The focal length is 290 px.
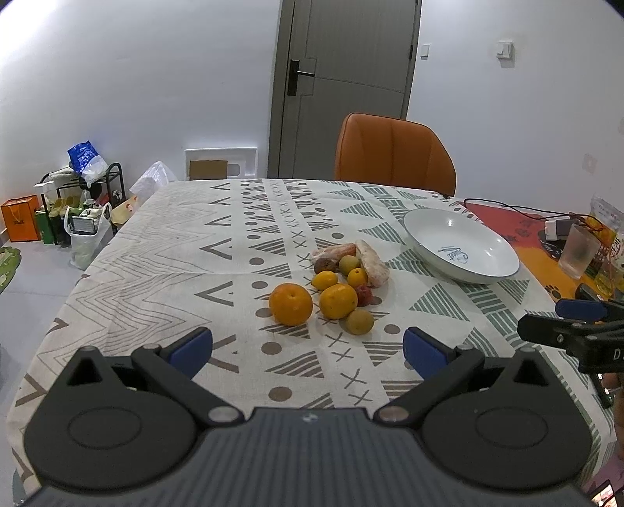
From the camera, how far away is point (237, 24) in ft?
3.993

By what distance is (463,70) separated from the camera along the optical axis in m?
1.075

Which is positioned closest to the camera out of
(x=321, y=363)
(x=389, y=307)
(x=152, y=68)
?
(x=321, y=363)

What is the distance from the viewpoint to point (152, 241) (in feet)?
1.206

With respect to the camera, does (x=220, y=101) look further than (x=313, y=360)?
Yes

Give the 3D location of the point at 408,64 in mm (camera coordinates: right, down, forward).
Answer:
(643, -1264, 1480)

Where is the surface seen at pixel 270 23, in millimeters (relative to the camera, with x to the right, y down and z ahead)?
(-222, -1368, 1247)

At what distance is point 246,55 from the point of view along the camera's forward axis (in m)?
1.343

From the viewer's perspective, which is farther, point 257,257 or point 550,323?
point 257,257

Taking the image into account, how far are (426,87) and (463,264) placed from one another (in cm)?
152.7

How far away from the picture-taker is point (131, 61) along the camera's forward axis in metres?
1.185

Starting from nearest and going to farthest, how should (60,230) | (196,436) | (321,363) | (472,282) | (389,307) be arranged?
(196,436) < (321,363) < (389,307) < (472,282) < (60,230)

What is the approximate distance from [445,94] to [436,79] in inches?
5.46

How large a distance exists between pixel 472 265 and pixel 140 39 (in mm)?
1964

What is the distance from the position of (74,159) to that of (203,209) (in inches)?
60.91

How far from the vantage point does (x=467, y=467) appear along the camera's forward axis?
3.8 centimetres

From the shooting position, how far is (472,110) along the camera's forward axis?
3.569 ft

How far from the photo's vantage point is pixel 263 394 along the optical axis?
8.26 inches

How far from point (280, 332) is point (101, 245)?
5.347 ft

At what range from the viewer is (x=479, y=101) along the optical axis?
3.377 feet

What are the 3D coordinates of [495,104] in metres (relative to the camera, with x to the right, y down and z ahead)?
(0.810, -0.680, 0.935)

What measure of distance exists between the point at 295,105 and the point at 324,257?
1.531 m

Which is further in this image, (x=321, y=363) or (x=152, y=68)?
(x=152, y=68)
